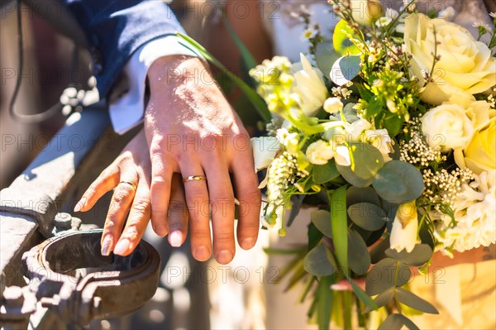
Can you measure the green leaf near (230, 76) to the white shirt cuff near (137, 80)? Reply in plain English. The distance from the green leaf near (230, 76) to the white shirt cuff near (137, 80) is 3.8 inches.
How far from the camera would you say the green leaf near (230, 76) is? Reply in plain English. The green leaf near (230, 76) appears at a camera distance of 31.0 inches.
